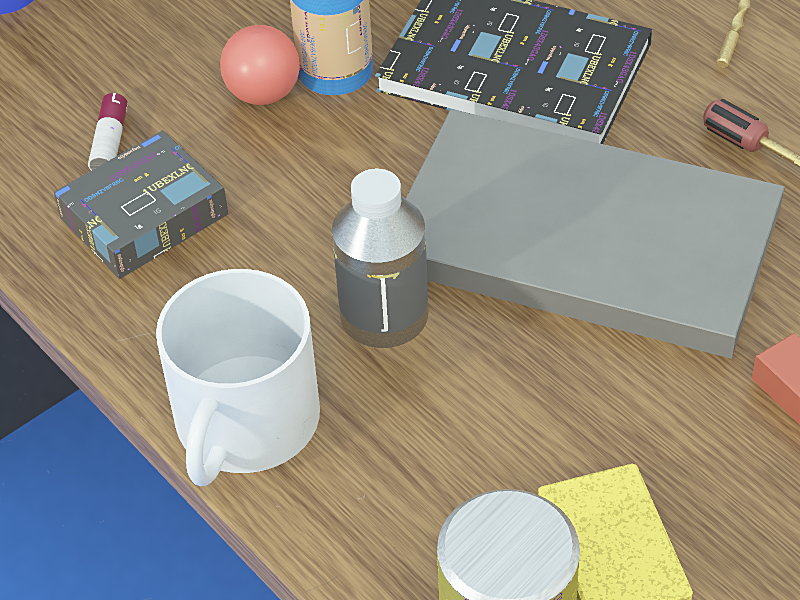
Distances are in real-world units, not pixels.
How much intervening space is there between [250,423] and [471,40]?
39.5 cm

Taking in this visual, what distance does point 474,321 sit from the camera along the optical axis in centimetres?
118.9

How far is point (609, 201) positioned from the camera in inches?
48.11

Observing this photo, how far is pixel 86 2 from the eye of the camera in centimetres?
140.8

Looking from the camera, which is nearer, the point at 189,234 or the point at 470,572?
the point at 470,572

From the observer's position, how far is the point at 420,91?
51.81 inches

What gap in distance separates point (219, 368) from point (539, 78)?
1.078 feet

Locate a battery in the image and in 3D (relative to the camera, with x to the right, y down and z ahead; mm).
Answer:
(108, 129), at (-205, -120, 1291)

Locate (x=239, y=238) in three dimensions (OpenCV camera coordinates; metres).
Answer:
(-0.109, -0.042, 1.244)

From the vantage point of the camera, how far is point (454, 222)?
121.5cm

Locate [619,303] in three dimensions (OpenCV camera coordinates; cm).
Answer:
(13.9, 0.2, 116.5)

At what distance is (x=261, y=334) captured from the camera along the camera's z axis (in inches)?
45.41

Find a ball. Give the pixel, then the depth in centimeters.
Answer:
[259, 64], 128.5 centimeters

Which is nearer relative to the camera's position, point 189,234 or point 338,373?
point 338,373

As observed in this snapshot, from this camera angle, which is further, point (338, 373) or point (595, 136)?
point (595, 136)

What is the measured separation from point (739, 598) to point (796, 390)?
0.139m

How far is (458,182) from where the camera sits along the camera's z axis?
1238 millimetres

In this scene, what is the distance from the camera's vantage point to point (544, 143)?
1259mm

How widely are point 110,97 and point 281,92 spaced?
12.3 centimetres
